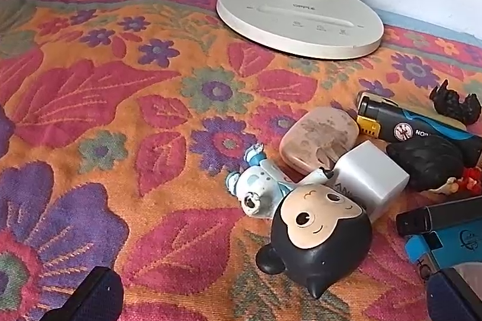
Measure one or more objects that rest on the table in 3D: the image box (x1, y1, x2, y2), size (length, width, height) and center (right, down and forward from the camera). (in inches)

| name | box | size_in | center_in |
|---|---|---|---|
| black cartoon head toy | [256, 185, 372, 298] | [1.4, 1.3, 1.3] | [1.0, 1.3, 5.3] |

